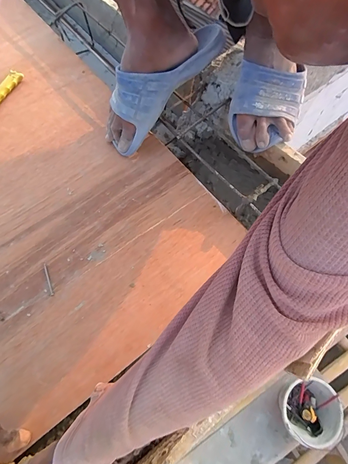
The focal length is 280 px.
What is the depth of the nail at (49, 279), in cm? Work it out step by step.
Edge pixels: (44, 263), (52, 296)
Actual size ≈ 5.2 cm
Size in the image = sqrt((52 - 44)^2 + (296 - 263)^2) = 34 px
Distance = focal length * actual size / size in the image = 280 * 5.2 / 34 = 42.8 cm
